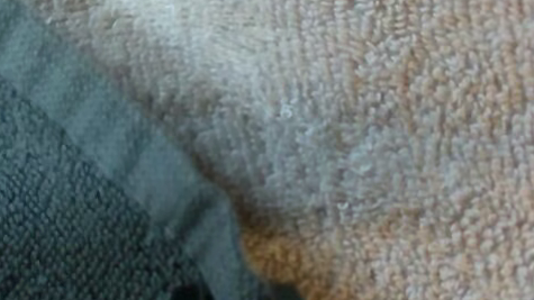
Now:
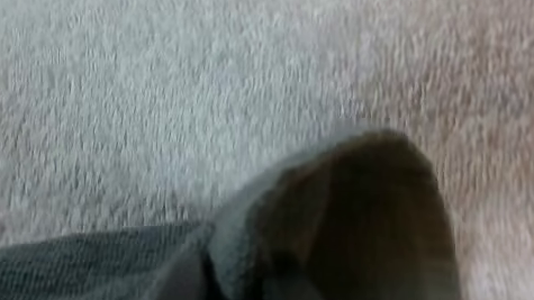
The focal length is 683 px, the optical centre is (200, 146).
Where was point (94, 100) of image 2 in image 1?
out of view
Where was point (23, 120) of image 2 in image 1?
out of view
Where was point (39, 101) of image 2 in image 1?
out of view
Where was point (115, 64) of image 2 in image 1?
out of view
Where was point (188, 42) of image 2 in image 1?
out of view
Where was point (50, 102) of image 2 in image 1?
out of view
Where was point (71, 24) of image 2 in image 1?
out of view
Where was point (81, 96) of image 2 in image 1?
out of view
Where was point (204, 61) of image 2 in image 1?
out of view
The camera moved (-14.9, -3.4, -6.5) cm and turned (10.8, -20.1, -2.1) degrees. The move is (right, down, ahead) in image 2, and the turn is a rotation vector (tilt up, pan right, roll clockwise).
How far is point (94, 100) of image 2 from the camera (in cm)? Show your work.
In image 1: out of view, so can't triangulate
Depth by eye: about 34.5 cm
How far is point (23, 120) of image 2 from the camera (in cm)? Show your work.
In image 1: out of view, so can't triangulate
Depth by eye: about 36.8 cm
